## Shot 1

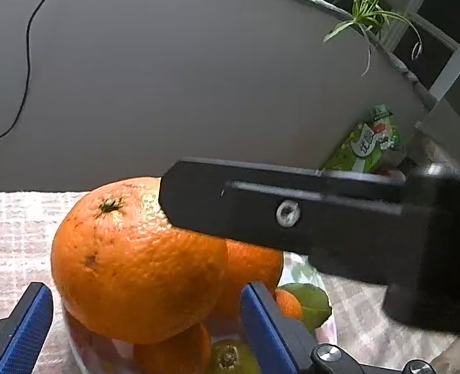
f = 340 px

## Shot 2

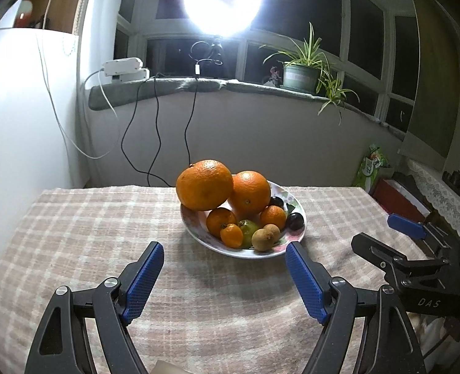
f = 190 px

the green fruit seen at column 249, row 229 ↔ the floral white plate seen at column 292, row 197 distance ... 0.112 meters.
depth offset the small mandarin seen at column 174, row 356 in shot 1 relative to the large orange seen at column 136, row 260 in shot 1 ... 0.031 meters.
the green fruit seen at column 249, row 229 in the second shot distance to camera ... 0.226 meters.
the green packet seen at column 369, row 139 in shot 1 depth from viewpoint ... 0.869 meters.
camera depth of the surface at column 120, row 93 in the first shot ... 0.487 meters.
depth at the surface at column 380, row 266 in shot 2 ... 0.098 meters.
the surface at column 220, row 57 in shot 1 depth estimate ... 0.530 meters.
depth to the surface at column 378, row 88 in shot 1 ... 0.816 meters.
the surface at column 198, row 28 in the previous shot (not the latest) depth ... 0.471 meters.
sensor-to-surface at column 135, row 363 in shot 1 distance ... 0.144 meters.
